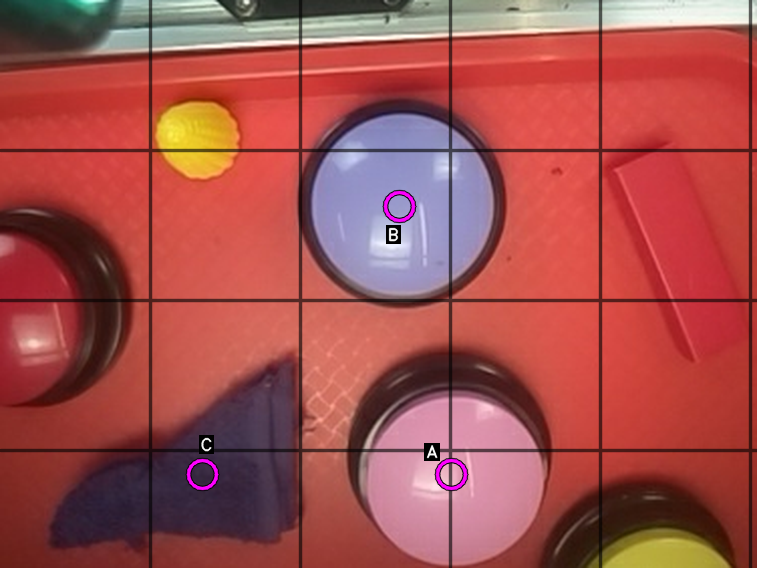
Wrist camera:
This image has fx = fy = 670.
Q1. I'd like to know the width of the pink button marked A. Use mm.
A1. My estimate is 76 mm.

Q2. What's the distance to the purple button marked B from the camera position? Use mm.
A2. I'd say 261 mm.

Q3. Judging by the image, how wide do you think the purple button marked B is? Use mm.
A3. I'd say 81 mm.

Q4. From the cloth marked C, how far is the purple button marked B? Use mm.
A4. Looks like 144 mm.

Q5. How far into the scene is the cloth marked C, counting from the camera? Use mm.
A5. 281 mm from the camera.

